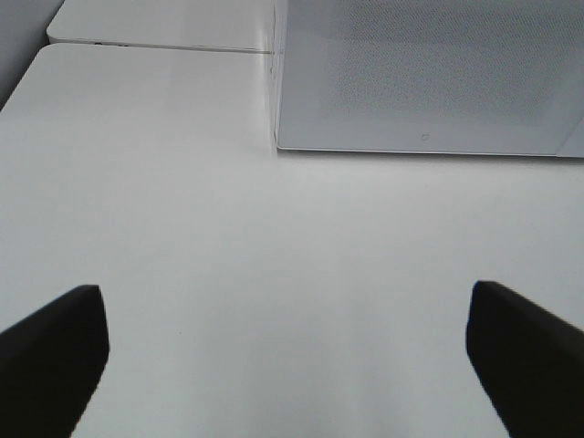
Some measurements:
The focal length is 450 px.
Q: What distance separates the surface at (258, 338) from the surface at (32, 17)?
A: 60.4cm
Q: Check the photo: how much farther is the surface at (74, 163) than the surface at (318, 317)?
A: 11.4cm
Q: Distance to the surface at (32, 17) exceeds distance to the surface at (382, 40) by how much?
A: 24.5cm
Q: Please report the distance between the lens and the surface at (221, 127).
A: 57.4cm
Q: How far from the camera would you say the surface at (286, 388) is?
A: 36.0cm
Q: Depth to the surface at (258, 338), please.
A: 38.7cm
